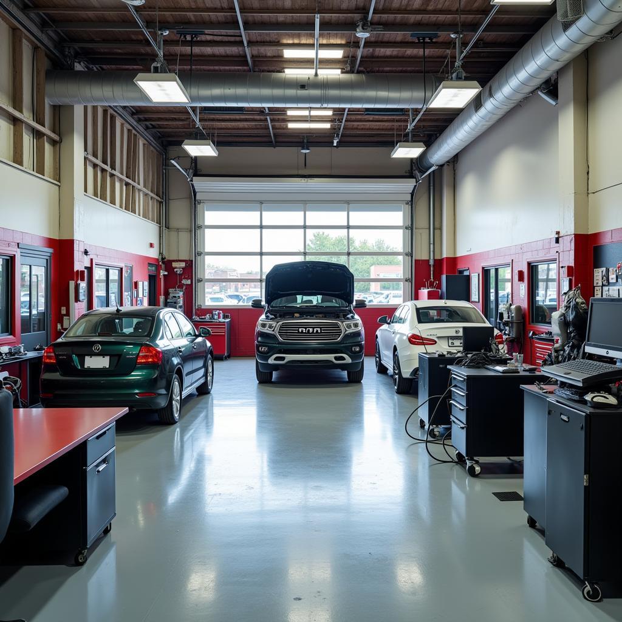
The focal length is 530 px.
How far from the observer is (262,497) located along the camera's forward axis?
4129 mm

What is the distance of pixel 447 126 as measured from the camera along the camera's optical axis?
13086mm

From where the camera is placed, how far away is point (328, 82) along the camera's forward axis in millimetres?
9156

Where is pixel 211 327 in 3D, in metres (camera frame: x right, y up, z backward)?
(-2.57, -0.42, -13.77)

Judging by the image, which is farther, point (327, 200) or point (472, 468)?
point (327, 200)

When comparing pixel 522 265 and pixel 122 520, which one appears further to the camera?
pixel 522 265

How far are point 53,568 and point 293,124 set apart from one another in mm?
11623

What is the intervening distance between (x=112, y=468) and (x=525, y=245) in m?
8.80

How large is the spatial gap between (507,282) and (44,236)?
8943 millimetres

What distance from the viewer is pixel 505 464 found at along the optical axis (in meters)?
4.95

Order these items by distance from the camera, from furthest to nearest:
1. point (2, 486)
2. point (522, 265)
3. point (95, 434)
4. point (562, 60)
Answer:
1. point (522, 265)
2. point (562, 60)
3. point (95, 434)
4. point (2, 486)

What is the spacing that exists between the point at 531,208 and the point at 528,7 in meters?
3.47

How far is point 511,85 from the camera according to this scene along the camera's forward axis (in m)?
8.36

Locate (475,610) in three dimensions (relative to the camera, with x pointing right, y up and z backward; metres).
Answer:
(0.80, -1.46, -2.58)

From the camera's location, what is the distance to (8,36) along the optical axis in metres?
7.60

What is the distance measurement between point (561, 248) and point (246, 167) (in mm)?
9576

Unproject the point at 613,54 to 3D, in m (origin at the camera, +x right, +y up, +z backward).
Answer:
(4.17, 3.54, -7.33)

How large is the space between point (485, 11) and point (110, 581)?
28.3ft

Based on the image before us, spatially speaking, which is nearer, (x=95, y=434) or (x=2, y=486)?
(x=2, y=486)

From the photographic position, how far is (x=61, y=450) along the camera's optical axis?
104 inches

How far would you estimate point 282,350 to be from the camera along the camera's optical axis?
8.91 meters

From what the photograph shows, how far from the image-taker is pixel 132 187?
12898 millimetres

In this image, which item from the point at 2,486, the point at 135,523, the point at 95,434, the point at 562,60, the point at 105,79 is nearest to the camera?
the point at 2,486
